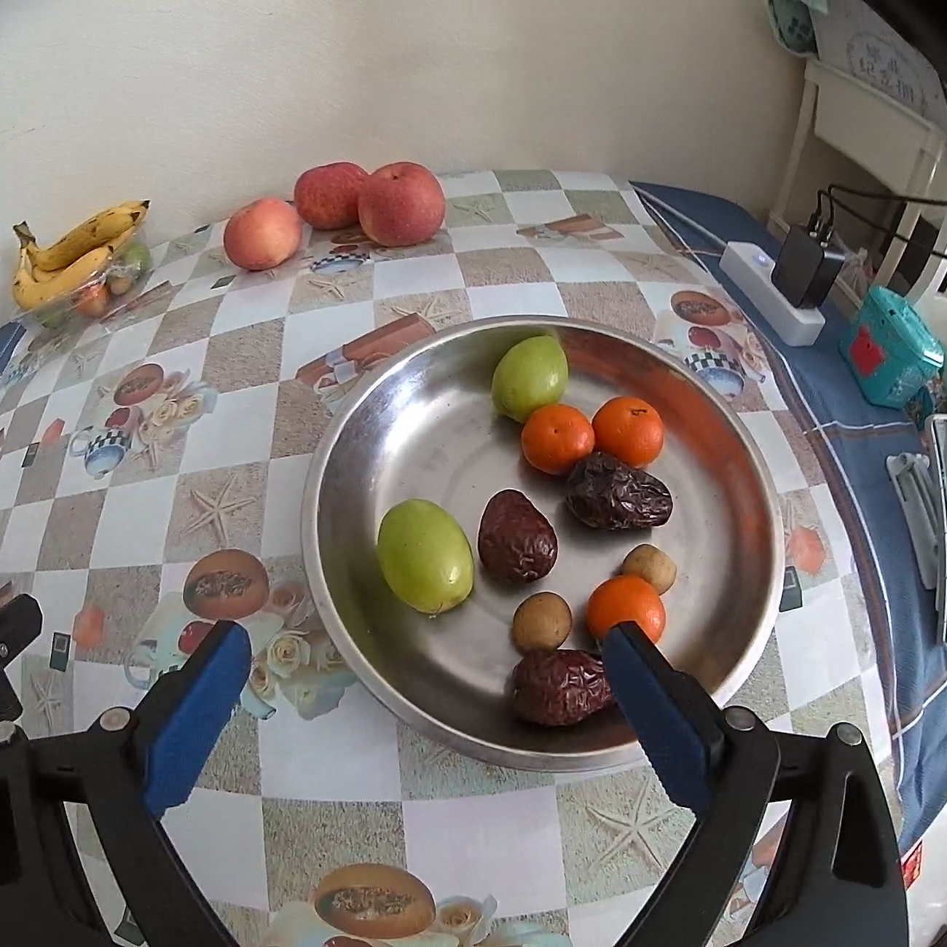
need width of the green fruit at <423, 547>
3.8 cm
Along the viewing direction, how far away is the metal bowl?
24.1 cm
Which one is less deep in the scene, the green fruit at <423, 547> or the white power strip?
the green fruit
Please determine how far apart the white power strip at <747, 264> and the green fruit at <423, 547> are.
37.4 cm
